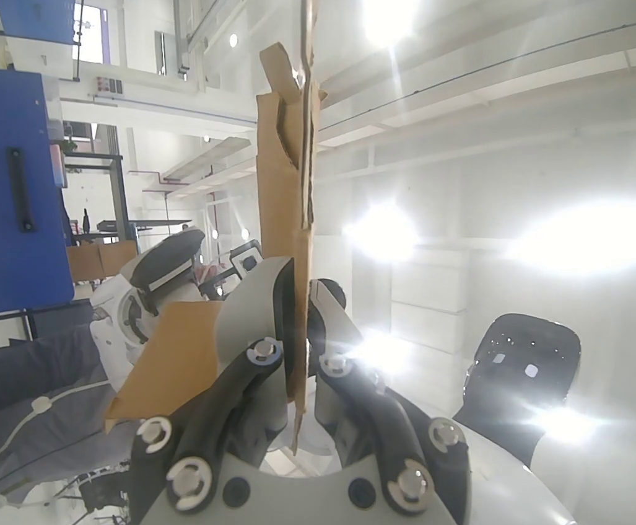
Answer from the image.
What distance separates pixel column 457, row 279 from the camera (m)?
4.62
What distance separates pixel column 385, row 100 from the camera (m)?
5.91
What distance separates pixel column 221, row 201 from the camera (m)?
8.23
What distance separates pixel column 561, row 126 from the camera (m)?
3.74
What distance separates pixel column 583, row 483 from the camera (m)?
3.17
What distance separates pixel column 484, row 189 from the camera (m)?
4.41
